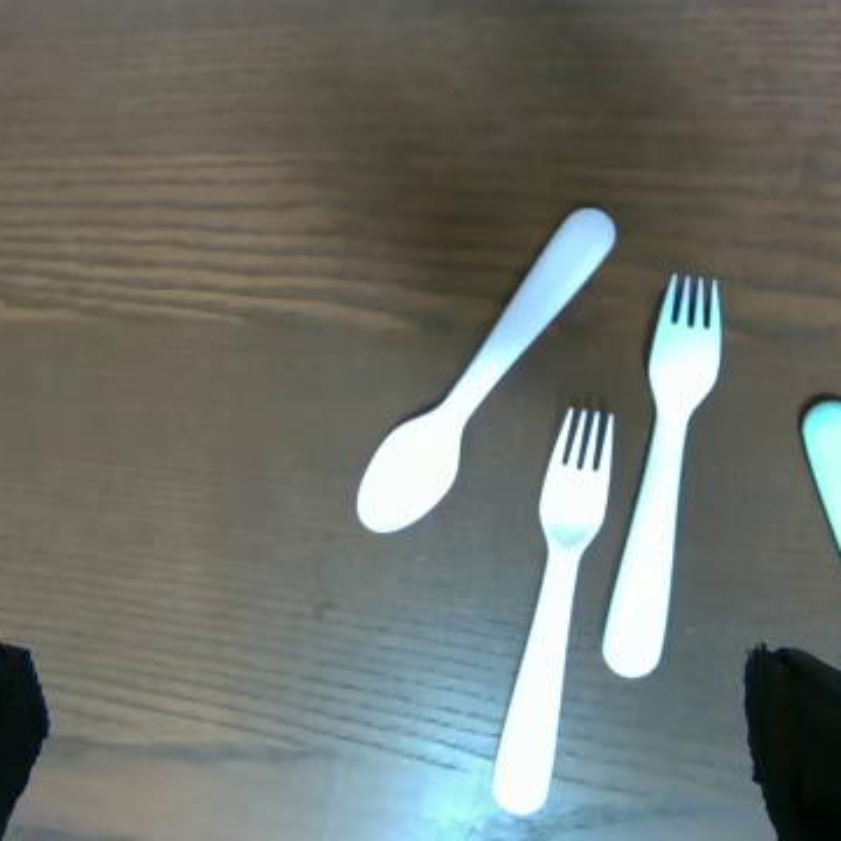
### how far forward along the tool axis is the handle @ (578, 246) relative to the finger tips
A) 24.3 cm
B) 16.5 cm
A

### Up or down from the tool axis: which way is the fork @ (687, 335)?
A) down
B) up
A

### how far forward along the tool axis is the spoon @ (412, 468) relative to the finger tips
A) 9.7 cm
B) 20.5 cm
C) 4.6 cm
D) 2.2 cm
B

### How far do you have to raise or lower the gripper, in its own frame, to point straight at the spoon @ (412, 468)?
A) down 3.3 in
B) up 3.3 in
A

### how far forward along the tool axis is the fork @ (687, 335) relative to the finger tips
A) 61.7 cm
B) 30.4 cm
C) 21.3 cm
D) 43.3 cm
C

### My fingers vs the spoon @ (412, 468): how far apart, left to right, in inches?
right 0.5 in

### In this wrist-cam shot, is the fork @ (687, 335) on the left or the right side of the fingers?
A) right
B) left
A

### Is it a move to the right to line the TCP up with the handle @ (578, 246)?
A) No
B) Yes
B

